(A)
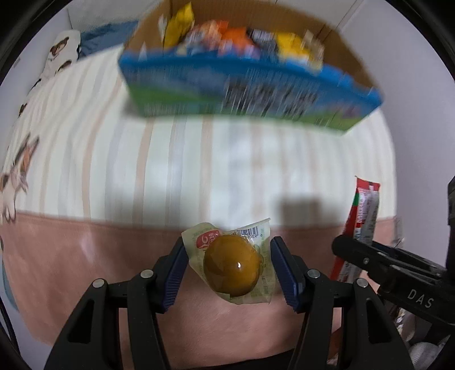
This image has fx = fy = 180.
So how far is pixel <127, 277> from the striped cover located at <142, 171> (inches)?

4.5

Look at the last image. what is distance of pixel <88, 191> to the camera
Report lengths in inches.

5.9

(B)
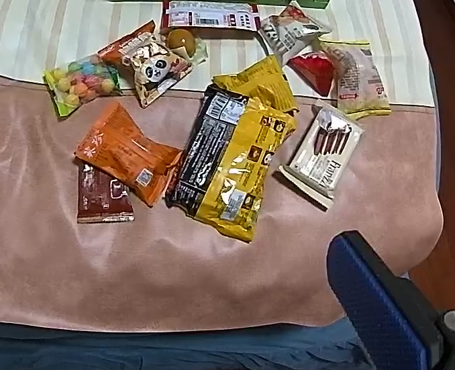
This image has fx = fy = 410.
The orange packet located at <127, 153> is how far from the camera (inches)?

20.4

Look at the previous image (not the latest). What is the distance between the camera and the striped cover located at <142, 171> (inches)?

6.5

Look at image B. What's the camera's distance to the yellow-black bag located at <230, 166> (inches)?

21.1

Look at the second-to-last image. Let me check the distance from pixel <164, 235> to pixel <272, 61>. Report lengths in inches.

7.2

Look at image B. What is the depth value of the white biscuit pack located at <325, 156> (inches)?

22.3

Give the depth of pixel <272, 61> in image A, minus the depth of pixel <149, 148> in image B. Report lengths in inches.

-16.7

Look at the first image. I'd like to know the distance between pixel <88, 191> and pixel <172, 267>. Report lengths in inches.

5.9

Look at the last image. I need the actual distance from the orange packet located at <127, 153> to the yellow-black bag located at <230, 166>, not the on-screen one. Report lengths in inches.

5.3

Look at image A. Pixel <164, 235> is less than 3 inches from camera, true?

No.

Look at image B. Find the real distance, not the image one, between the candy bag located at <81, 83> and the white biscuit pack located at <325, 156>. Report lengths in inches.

14.0

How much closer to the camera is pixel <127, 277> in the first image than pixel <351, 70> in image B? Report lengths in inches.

17.2

